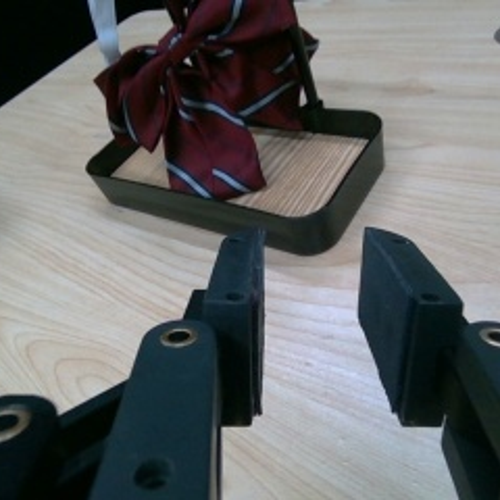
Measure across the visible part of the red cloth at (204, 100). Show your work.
Real size ≈ 11.7 cm
Endpoints: (107, 100), (298, 100)
Size in the image = 298 - 107 = 191 px
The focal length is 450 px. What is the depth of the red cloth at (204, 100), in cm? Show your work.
Depth = focal length × real size / size in the image = 450 × 11.7 / 191 = 27.6 cm
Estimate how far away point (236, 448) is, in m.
0.190
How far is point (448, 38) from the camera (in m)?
0.373
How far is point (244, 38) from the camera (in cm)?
24.3
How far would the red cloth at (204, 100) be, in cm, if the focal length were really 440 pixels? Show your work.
Depth = focal length × real size / size in the image = 440 × 11.7 / 191 = 27.0 cm
